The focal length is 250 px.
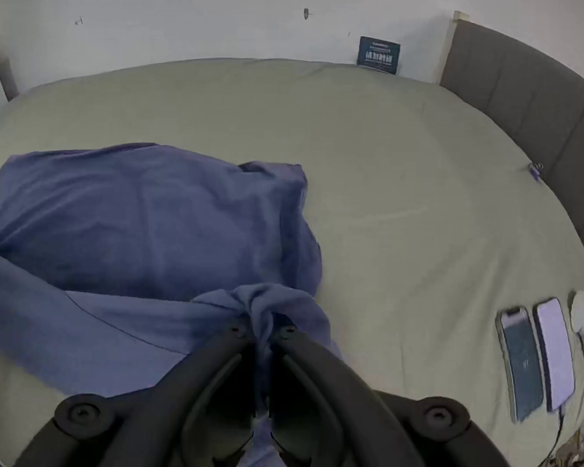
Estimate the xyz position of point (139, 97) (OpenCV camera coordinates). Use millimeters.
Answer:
(-380, -338, 479)

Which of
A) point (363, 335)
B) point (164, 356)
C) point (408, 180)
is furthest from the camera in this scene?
point (408, 180)

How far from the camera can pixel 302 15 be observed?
2.187 ft

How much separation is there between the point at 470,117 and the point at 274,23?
735 mm

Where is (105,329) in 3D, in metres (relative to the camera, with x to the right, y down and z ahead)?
(-0.151, 0.085, 0.159)

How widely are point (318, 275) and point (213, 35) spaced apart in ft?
3.140

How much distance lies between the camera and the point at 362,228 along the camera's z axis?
0.941 ft

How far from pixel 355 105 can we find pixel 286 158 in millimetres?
285

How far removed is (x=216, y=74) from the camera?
595 millimetres

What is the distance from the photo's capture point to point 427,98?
60.5 cm

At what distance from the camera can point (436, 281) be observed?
253 millimetres

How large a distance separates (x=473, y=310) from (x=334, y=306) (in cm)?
17.2

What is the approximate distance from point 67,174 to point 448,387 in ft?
1.747

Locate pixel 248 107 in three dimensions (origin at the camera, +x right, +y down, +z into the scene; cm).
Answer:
(-8.3, -25.2, 45.0)

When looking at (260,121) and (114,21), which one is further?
(114,21)

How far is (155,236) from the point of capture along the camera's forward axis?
0.775 ft

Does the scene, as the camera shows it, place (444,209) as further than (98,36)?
No

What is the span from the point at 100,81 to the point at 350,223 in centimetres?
98.3

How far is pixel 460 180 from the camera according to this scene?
1.186 feet

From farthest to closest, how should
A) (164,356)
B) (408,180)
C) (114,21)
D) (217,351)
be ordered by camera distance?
(114,21)
(408,180)
(164,356)
(217,351)

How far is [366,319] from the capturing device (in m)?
0.225

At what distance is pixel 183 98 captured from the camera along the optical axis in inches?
18.58

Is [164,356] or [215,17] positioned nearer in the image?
[164,356]
